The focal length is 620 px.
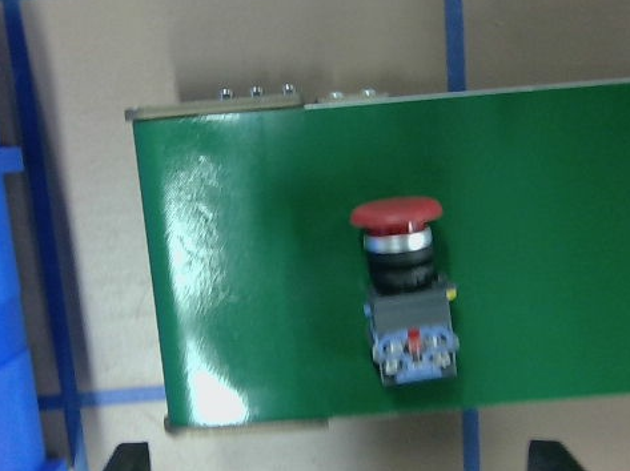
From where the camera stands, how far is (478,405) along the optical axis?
29.9 cm

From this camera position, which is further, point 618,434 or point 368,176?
point 618,434

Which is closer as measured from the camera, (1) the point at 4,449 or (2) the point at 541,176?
(2) the point at 541,176

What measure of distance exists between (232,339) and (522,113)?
16.9cm

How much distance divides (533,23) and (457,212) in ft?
0.416

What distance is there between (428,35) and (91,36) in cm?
18.4

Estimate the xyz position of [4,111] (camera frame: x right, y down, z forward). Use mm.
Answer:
(-174, -70, 340)

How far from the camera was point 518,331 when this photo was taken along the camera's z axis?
294 millimetres

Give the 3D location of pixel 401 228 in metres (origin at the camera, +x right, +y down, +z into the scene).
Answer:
(0.038, -0.003, 0.272)

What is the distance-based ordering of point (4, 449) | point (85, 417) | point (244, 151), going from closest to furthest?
point (244, 151) < point (4, 449) < point (85, 417)

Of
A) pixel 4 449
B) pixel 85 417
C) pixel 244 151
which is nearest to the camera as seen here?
pixel 244 151

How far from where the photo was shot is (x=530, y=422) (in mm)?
376

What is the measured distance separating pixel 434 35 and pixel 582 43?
8.0 cm

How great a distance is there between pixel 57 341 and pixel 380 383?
19.5 cm

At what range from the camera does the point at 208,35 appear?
0.335 metres

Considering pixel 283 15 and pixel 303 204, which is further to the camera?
pixel 283 15

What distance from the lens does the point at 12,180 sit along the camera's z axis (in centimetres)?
34.7

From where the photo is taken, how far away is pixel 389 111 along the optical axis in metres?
0.277

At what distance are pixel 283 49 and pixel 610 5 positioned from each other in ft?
0.583

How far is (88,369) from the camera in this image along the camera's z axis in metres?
0.366

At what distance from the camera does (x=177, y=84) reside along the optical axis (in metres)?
0.339

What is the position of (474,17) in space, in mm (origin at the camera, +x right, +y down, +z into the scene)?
(86, -117, 335)

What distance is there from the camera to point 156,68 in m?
0.338
